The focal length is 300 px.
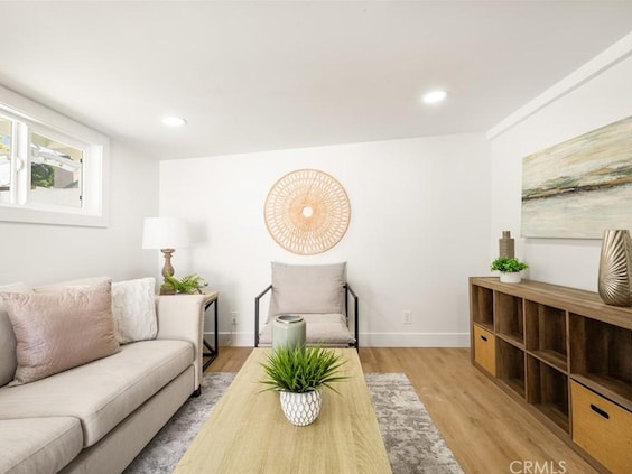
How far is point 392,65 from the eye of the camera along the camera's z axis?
5.77 ft

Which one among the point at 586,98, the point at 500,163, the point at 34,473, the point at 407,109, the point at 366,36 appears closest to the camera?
the point at 34,473

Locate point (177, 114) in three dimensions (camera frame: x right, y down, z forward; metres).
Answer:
(-1.04, -0.92, 2.32)

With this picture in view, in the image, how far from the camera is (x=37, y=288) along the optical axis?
5.85 ft

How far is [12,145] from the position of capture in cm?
203

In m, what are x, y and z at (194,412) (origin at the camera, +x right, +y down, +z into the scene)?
(-0.79, 1.14, 1.99)

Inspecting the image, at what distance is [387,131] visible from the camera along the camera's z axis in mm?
2889

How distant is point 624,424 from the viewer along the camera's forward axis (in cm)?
128

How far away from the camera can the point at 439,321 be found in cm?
310

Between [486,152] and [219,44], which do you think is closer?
[219,44]

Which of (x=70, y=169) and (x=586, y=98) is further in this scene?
(x=70, y=169)

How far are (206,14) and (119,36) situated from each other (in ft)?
1.52

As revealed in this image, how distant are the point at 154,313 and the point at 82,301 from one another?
0.51m

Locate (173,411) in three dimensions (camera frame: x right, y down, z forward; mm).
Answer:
(-845, 1038, 1817)

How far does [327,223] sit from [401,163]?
39.3 inches

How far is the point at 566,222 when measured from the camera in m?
2.02

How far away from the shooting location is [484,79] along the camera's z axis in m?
1.96

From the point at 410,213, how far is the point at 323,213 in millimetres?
911

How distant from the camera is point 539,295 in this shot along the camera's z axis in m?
1.82

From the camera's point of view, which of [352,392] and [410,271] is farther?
[410,271]

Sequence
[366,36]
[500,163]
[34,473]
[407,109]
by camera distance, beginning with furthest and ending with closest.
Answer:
[500,163] → [407,109] → [366,36] → [34,473]

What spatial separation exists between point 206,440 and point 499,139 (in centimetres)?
327

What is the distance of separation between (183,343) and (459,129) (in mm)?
3028
